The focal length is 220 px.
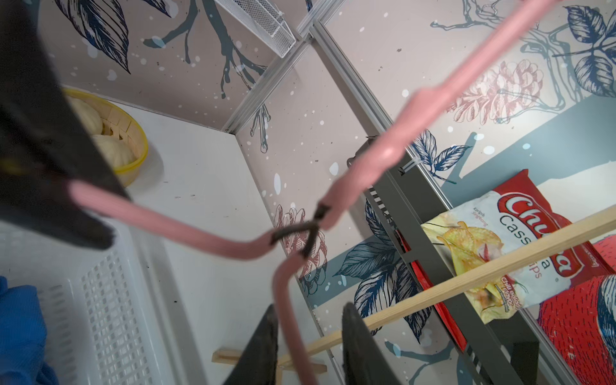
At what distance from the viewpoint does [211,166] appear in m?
0.601

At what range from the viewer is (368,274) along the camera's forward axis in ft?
1.885

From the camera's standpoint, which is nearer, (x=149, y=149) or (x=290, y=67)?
(x=149, y=149)

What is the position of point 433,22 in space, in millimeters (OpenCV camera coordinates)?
(280, -351, 484)

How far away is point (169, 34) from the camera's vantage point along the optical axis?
0.495 m

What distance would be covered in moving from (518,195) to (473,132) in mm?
148

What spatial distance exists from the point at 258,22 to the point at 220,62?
0.163 meters

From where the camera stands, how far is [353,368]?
63mm

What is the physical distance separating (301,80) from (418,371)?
78.8 cm

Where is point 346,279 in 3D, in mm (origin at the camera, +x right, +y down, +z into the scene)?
(105, 232, 601)

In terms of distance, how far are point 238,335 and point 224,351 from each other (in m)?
0.044

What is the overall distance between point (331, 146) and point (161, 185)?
1.410 ft

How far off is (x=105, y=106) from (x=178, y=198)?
201 mm

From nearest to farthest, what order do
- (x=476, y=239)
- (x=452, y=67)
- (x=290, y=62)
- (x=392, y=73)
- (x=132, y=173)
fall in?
(x=476, y=239), (x=132, y=173), (x=452, y=67), (x=392, y=73), (x=290, y=62)

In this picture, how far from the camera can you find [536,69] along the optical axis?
0.400 meters

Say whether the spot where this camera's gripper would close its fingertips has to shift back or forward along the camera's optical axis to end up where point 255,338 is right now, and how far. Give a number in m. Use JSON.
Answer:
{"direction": "back", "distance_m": 0.021}

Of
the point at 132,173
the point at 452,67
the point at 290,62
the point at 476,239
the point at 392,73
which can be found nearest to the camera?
the point at 476,239

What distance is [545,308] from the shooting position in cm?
39.1

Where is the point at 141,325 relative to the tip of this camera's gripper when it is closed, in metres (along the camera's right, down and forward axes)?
(-0.194, 0.096, 0.155)

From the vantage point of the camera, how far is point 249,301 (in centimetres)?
47.2

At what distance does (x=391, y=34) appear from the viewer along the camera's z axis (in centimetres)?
52.9

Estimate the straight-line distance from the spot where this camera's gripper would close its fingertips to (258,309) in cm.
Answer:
44.5

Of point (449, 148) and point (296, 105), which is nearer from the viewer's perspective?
point (449, 148)

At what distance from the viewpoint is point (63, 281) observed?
28.5 centimetres

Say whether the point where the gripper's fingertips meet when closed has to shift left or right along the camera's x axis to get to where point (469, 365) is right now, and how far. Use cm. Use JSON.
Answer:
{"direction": "right", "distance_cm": 23.5}

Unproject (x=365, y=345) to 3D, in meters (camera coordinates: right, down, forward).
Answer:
(0.018, 0.045, 0.068)

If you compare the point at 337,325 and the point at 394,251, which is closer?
the point at 394,251
